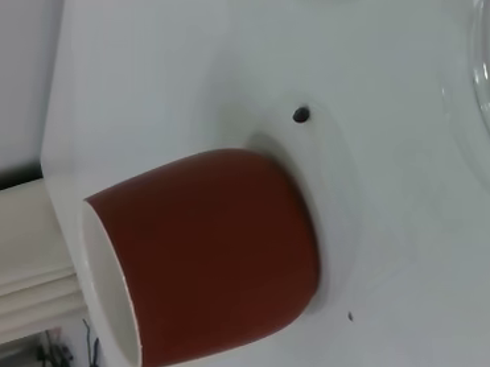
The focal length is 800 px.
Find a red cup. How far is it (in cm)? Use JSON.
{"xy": [201, 244], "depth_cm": 33.8}
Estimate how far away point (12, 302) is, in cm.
92.0
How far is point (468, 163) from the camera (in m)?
0.25
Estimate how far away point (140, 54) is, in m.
0.52
